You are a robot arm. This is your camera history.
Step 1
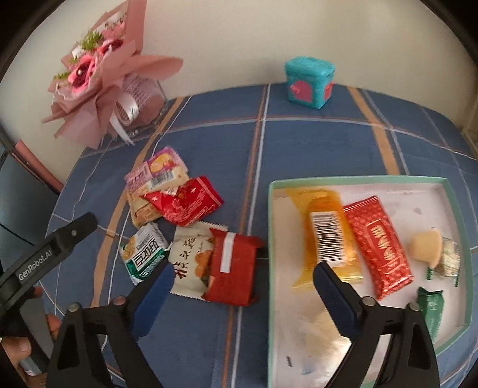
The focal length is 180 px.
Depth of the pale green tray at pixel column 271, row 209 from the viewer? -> 18.0 centimeters
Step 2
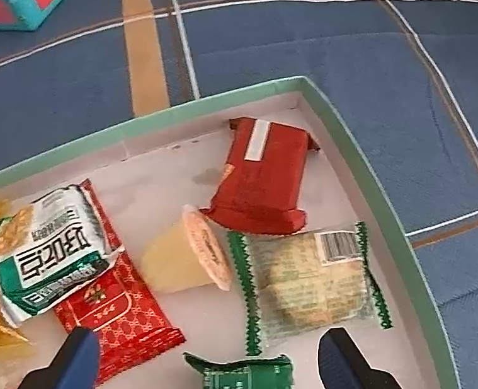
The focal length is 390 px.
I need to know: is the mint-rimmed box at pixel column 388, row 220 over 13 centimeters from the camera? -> yes
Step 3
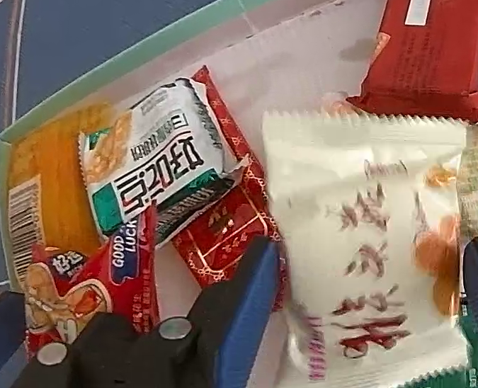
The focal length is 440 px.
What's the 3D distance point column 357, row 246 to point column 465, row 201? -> 5.6 centimeters
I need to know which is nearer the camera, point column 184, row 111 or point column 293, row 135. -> point column 293, row 135
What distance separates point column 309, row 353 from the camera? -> 11.0 centimeters
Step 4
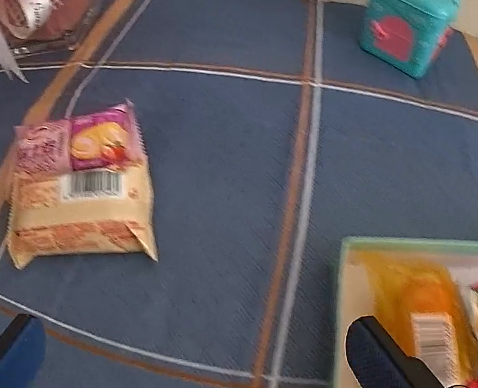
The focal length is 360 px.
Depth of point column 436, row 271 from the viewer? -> 17.4 centimeters
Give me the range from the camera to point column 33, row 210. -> 19.2 centimeters
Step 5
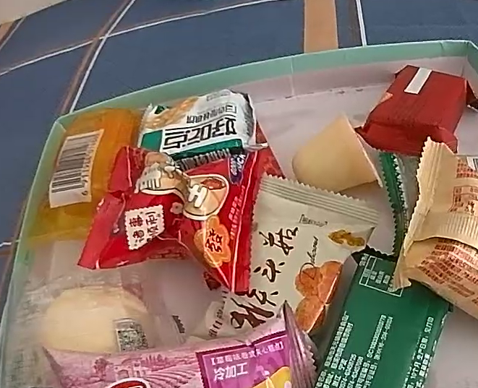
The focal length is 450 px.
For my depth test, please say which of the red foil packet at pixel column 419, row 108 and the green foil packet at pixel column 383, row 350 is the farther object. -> the red foil packet
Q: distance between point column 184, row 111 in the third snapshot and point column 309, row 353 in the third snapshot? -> 10.5 centimeters
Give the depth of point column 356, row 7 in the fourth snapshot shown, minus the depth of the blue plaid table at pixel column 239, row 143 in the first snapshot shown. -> 10.5 centimeters
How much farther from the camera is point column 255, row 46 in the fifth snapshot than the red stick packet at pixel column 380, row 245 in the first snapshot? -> 18.7 centimeters
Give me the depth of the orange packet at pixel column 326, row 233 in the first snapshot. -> 13.8 centimeters
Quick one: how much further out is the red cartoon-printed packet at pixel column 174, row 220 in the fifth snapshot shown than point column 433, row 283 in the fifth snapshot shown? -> 5.0 centimeters
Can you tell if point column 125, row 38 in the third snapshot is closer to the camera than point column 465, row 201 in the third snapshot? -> no
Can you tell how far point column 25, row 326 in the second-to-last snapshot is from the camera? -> 8.3 centimeters
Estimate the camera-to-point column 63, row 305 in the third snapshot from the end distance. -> 16.2 centimeters
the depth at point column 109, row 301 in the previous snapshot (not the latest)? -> 20.3 centimeters
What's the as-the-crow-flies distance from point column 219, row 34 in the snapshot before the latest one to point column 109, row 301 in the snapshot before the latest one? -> 26.7 centimeters
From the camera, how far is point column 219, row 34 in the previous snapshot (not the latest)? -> 33.5 centimeters
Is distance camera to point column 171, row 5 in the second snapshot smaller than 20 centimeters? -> no
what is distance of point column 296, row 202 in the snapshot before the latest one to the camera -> 23.7 centimeters
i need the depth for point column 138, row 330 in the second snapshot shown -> 18.6 centimeters
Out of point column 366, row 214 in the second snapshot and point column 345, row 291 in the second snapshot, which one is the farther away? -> point column 366, row 214 in the second snapshot
